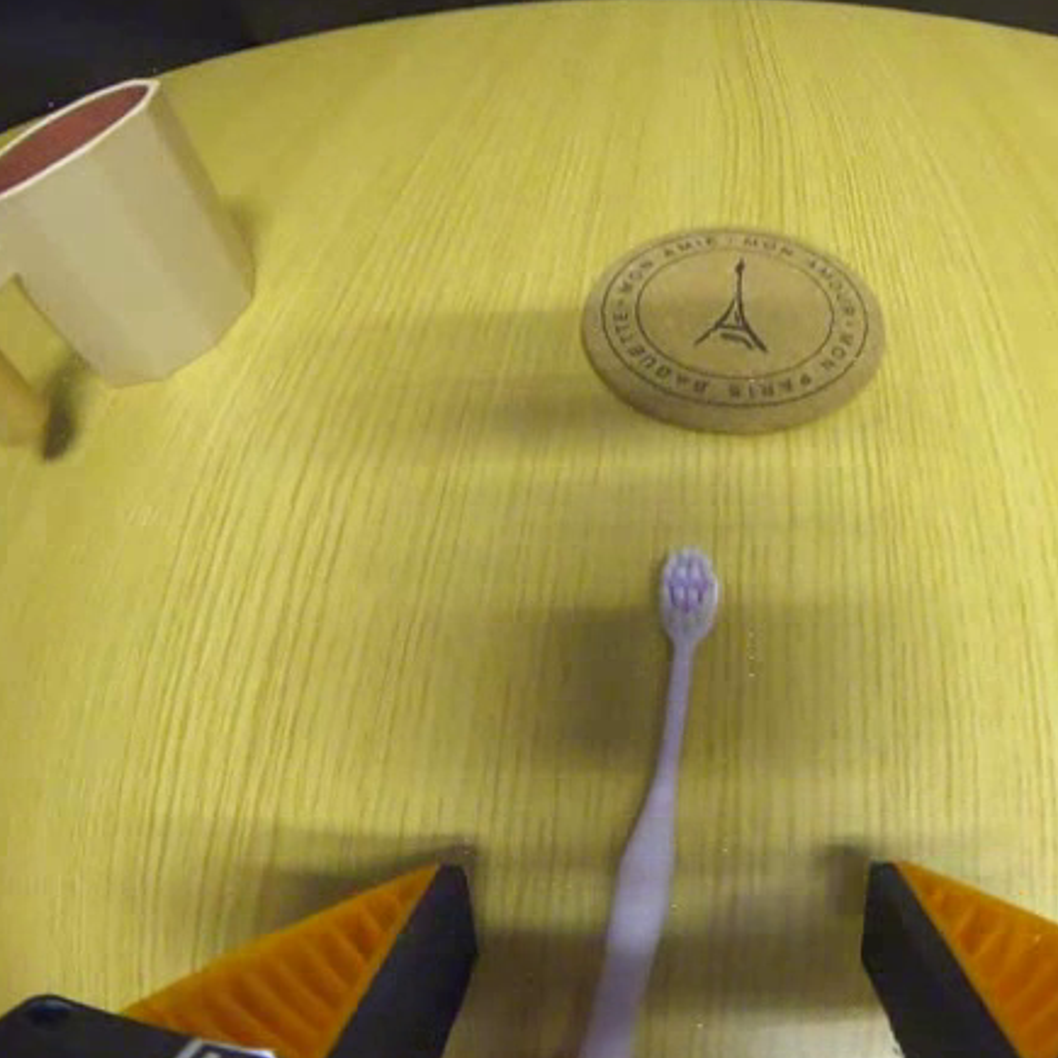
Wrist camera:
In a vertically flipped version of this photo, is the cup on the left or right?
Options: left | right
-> left
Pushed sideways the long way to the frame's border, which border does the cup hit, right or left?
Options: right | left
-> right
